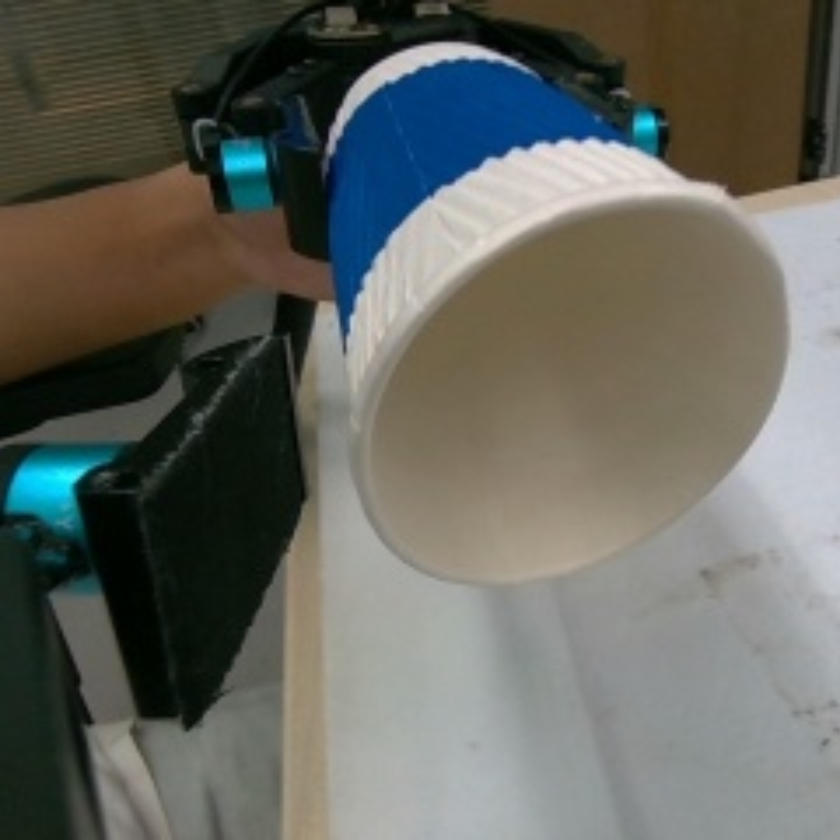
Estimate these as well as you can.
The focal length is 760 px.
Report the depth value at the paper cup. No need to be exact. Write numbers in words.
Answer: One hundred twenty millimetres
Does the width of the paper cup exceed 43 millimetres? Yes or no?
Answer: Yes
